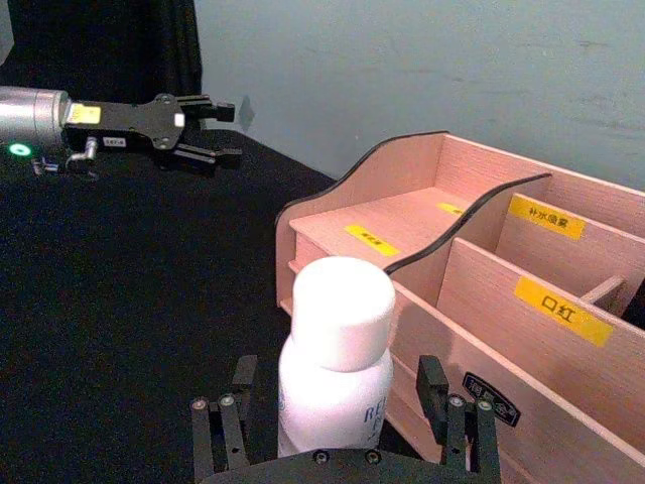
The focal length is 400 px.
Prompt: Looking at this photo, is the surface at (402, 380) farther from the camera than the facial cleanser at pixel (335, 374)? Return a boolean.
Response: True

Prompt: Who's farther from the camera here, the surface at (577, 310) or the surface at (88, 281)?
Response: surface at (88, 281)

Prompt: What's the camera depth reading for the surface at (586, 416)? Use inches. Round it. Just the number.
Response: 6

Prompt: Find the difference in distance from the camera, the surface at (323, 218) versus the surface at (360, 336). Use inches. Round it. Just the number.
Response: 8

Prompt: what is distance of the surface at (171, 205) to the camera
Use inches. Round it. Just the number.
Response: 21

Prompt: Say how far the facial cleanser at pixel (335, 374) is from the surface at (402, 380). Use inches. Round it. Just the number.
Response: 6

